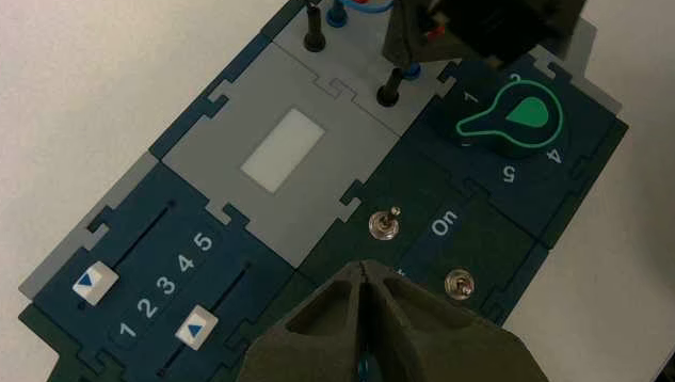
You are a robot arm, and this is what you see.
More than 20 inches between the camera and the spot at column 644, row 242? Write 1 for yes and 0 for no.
0
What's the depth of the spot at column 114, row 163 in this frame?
13.8 inches
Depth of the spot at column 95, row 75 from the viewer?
14.4 inches
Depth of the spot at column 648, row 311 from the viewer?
10.6 inches
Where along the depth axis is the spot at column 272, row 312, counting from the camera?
9.8 inches
